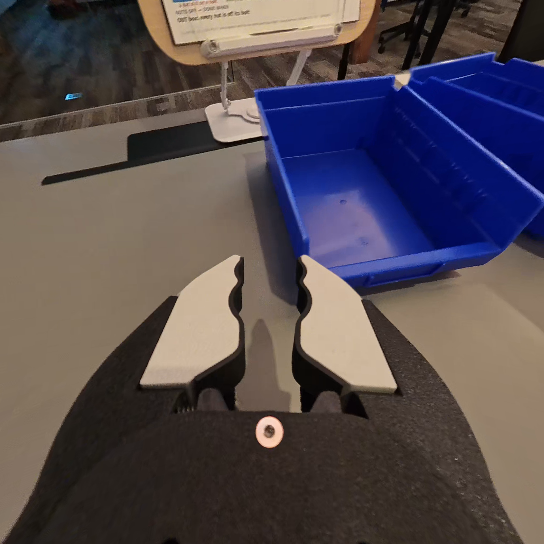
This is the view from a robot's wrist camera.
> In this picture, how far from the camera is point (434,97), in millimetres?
Depth: 320 millimetres.
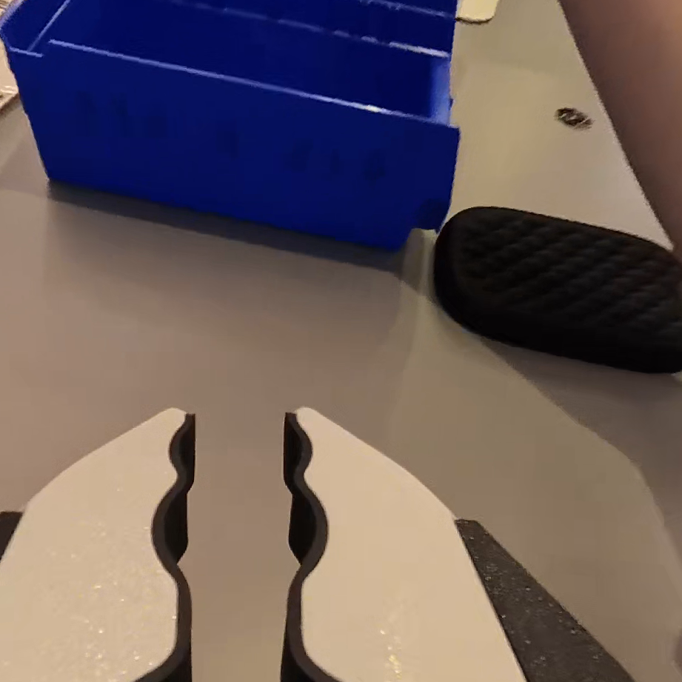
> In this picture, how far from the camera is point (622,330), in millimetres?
Depth: 426 millimetres.
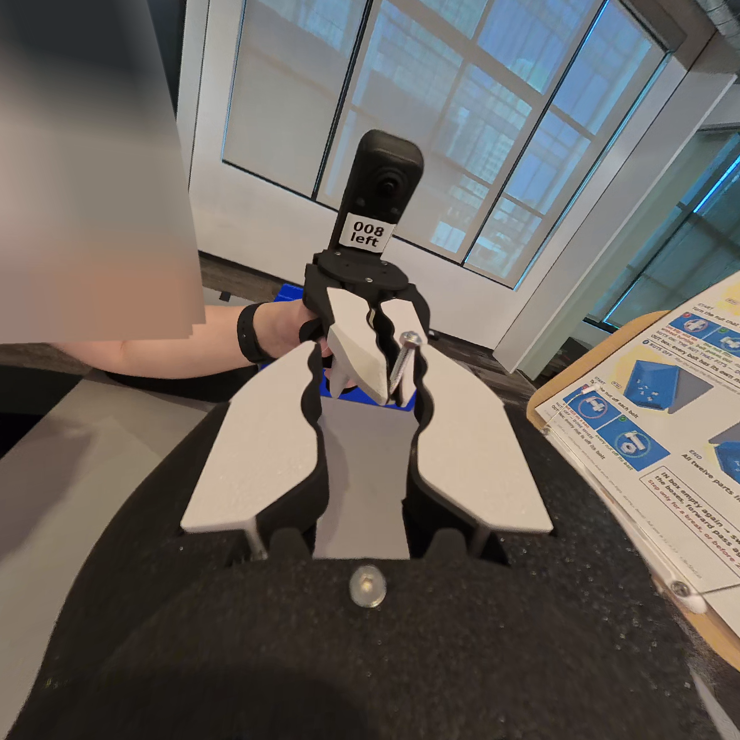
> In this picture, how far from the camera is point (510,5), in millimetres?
Depth: 2151 millimetres.
